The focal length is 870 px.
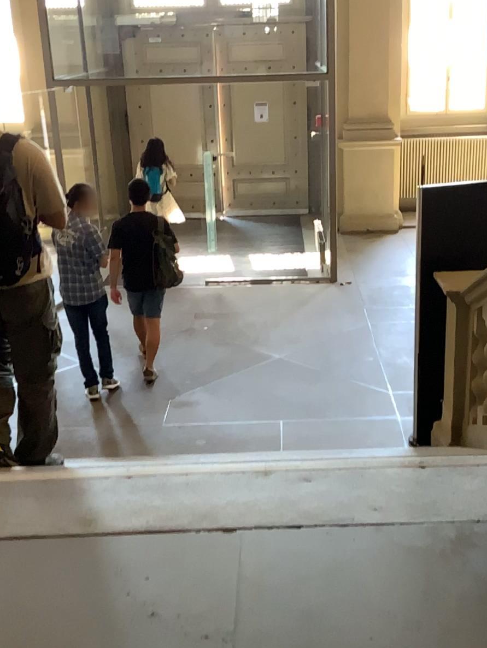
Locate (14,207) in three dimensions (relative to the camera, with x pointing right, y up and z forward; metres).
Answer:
(-0.86, 0.44, 3.30)

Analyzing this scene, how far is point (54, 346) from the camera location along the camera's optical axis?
3841 mm

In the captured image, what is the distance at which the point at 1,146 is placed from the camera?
132 inches

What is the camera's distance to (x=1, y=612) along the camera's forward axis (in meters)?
2.38

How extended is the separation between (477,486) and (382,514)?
14.5 inches

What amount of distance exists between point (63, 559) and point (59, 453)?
129cm

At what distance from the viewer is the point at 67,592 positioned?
2.45 m

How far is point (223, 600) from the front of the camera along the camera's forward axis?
2376mm

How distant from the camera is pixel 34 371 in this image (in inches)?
149

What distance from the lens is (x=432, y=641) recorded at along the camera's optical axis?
7.10 feet

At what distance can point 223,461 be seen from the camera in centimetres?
318

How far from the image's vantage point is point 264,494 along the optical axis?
2.90 m

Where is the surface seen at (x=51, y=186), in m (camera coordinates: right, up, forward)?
(-0.78, 0.55, 3.57)

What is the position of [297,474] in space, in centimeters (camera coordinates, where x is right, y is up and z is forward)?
(19, -52, 302)
